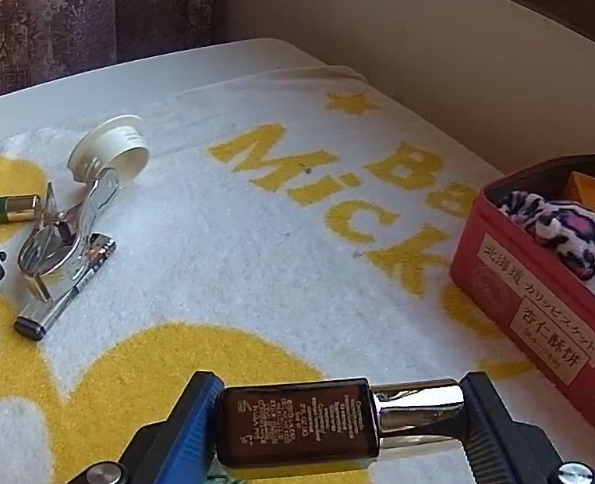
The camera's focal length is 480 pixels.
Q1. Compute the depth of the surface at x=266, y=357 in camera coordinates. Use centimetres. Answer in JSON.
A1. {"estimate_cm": 23.0}

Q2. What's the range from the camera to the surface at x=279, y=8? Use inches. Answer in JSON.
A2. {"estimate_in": 28.0}

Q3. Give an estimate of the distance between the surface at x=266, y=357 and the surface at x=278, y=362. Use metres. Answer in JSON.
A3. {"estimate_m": 0.007}

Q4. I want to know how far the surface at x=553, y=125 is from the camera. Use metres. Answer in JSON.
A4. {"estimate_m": 0.359}

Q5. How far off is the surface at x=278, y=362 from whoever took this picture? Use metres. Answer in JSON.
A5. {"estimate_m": 0.227}

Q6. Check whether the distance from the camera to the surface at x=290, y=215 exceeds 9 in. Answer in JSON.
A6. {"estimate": true}

